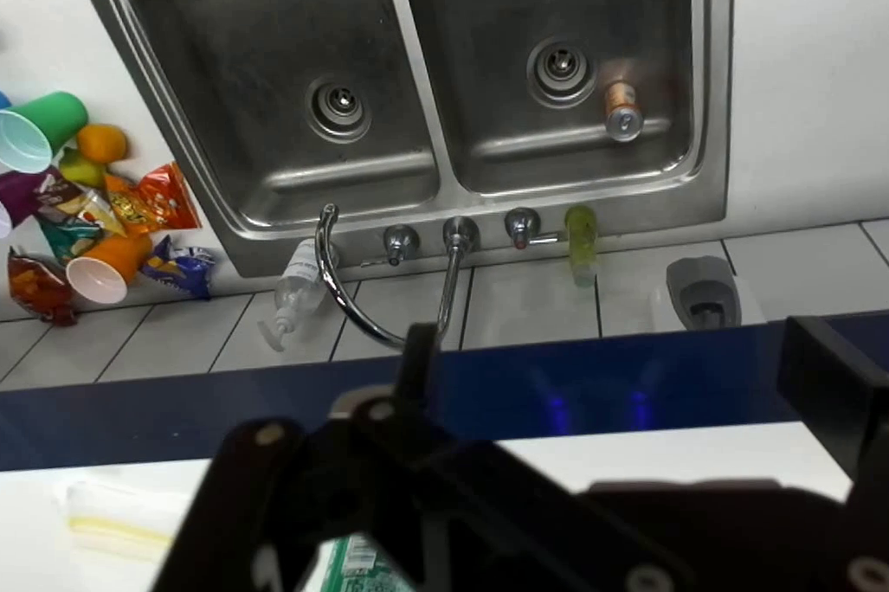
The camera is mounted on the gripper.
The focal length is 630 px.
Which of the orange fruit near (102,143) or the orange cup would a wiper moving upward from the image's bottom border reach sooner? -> The orange cup
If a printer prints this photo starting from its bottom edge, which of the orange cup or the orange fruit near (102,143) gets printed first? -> The orange cup
